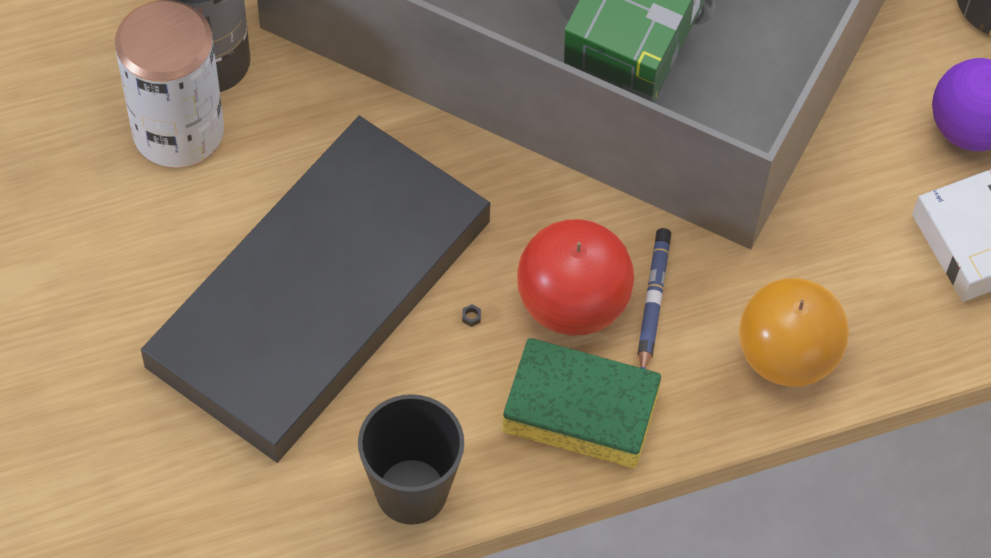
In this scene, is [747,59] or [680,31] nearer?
[680,31]

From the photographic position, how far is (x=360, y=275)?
5.626ft

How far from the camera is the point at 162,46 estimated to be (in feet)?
5.547

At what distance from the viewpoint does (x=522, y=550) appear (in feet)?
7.767

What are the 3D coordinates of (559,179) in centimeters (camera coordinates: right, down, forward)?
(4.6, -7.1, 179.0)

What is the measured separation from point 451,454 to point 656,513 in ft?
2.574

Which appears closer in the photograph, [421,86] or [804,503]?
[421,86]

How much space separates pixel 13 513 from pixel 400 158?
14.32 inches

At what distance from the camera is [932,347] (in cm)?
173.3

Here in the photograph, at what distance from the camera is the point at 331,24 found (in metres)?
1.792

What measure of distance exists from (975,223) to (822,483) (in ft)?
2.300

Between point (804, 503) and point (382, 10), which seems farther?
point (804, 503)

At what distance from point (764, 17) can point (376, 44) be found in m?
0.296

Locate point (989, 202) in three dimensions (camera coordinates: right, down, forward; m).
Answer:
(0.348, -0.054, 1.757)

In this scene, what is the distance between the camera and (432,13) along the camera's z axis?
5.624ft

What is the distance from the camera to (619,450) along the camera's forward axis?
1.662 metres

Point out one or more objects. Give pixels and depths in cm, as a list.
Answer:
- pen (654, 296): 173.4 cm
- sponge (581, 402): 167.4 cm

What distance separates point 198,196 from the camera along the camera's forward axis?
1776mm
